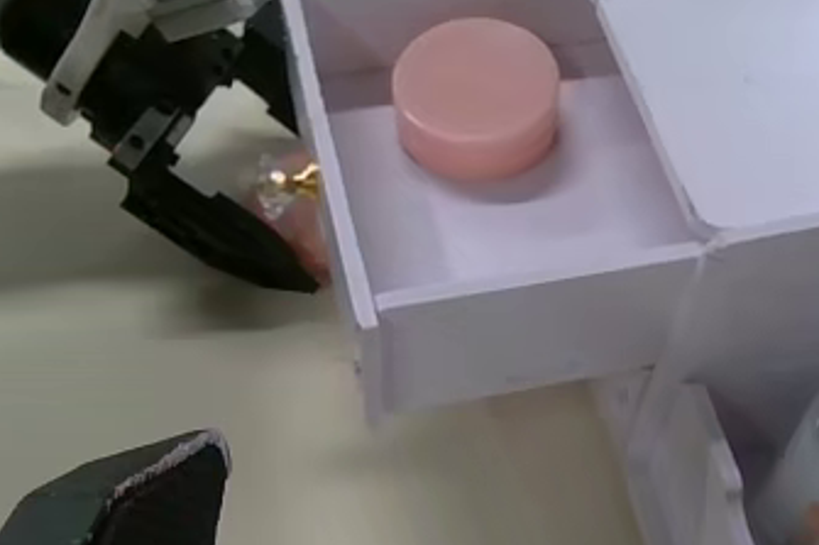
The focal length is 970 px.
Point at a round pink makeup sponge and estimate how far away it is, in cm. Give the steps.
Pixel: (475, 86)
Opposite edges: (394, 98), (556, 98)
Apparent size = 556 − 394 = 162 px
Actual size ≈ 4.9 cm
Depth = focal length × actual size / apparent size = 970 × 4.9 / 162 = 29.3 cm
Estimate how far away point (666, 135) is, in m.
0.26
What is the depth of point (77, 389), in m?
0.34
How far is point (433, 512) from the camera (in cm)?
31.9
